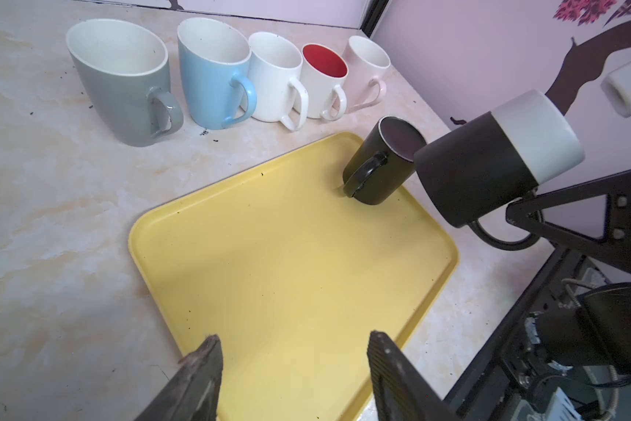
the plain black mug est. width (centimeters) = 7
dist the yellow tray at (282,267) to the plain black mug at (381,168) (centimeters) = 17
the plain black mug camera depth (centimeters) = 31
